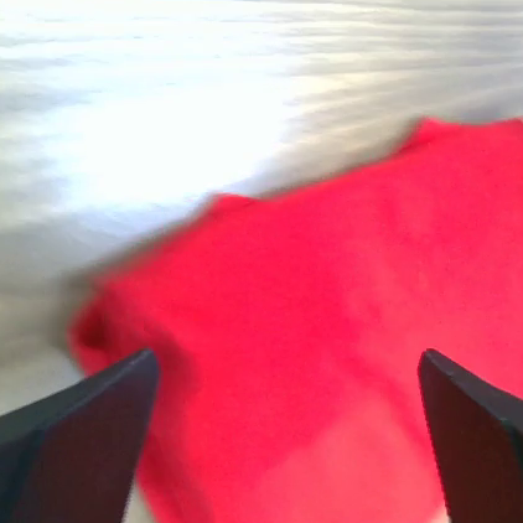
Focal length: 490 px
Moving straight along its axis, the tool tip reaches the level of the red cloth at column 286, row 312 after 4.6 centimetres.
